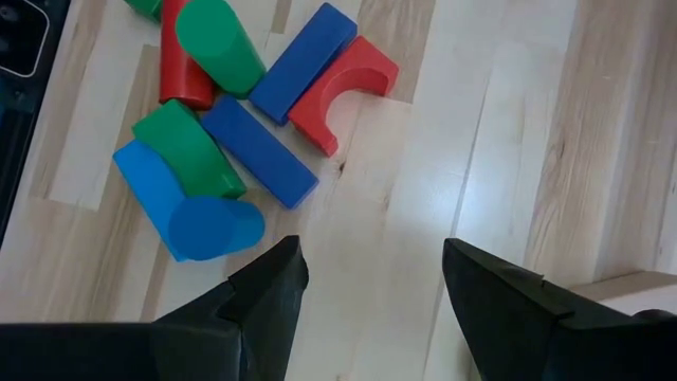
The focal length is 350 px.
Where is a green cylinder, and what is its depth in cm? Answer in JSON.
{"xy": [215, 41], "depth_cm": 15.8}
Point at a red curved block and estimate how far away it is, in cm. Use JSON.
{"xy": [363, 70], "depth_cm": 18.9}
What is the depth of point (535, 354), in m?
0.064
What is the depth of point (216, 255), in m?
0.154
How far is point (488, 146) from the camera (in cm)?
21.3
